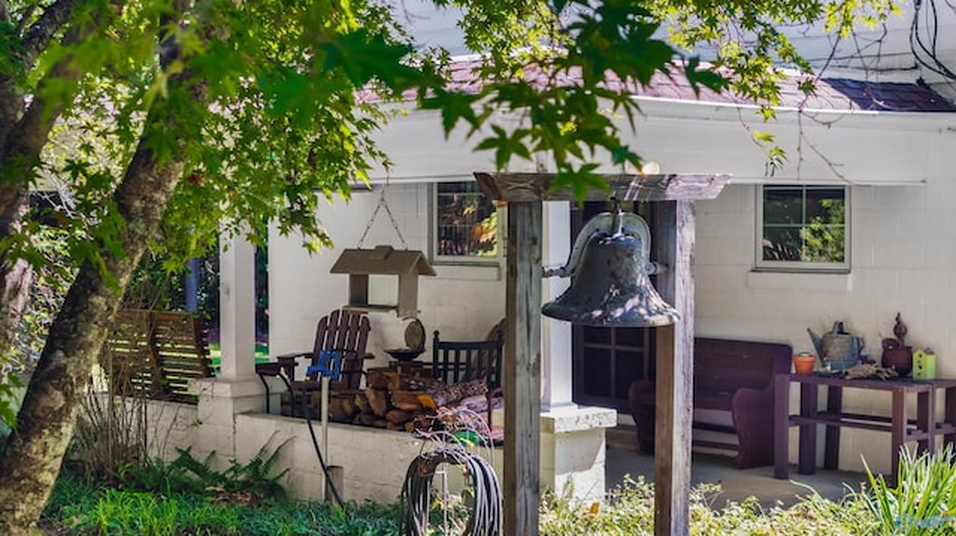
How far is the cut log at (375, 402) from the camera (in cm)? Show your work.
Opposite edges: (370, 387), (382, 417)
Real size ≈ 23.7 cm
Size in the image = √((382 − 370)² + (417 − 387)²) = 32 px
Focal length ≈ 1370 px
Depth = focal length × real size ÷ size in the image = 1370 × 23.7 ÷ 32 = 1014.7 cm
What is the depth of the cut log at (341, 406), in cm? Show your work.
Opposite edges: (343, 394), (343, 423)
Real size ≈ 21.4 cm
Size in the image = 423 − 394 = 29 px
Depth = focal length × real size ÷ size in the image = 1370 × 21.4 ÷ 29 = 1011.0 cm
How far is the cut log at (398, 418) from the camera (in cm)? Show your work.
Opposite edges: (385, 415), (412, 421)
Real size ≈ 20.4 cm
Size in the image = √((412 − 385)² + (421 − 415)²) = 28 px
Depth = focal length × real size ÷ size in the image = 1370 × 20.4 ÷ 28 = 998.1 cm
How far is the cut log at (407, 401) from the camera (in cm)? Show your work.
Opposite edges: (391, 400), (420, 400)
Real size ≈ 20.8 cm
Size in the image = 420 − 391 = 29 px
Depth = focal length × real size ÷ size in the image = 1370 × 20.8 ÷ 29 = 982.6 cm
